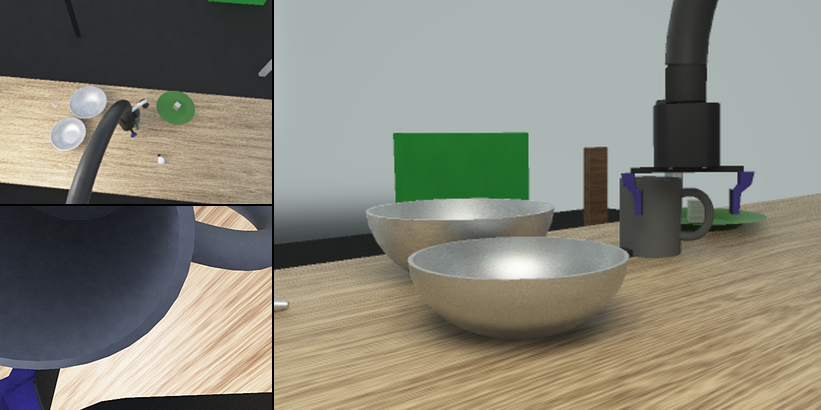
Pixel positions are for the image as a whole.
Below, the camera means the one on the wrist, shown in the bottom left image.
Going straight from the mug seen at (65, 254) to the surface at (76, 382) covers 11.3 cm.
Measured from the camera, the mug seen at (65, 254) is 13.3 cm away.
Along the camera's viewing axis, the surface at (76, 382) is 22.6 cm out.
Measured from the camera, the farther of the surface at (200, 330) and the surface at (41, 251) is the surface at (200, 330).
